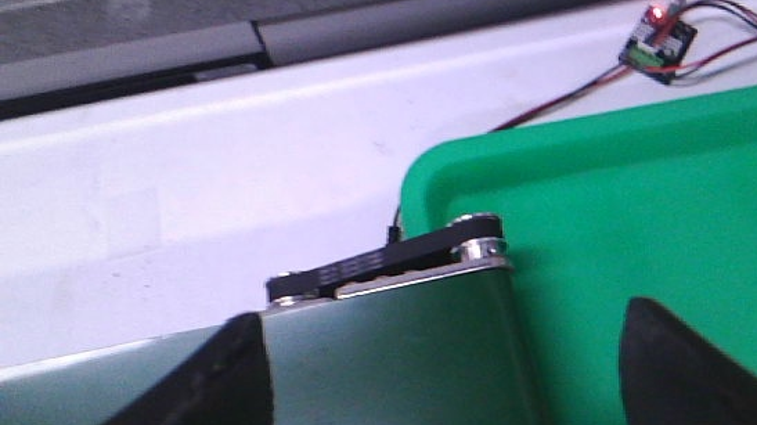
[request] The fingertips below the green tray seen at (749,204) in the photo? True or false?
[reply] True.
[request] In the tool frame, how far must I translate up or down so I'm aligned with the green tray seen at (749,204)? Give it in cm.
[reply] Down by 7.9 cm.
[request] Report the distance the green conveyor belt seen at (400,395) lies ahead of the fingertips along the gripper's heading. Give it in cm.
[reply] Approx. 13.1 cm.
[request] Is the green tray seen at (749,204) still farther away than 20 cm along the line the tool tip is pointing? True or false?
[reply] True.
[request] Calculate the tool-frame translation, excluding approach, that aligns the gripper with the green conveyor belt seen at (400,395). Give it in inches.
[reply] Left by 0.8 in, then down by 4.4 in.
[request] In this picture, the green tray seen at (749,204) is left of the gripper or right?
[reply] Right.
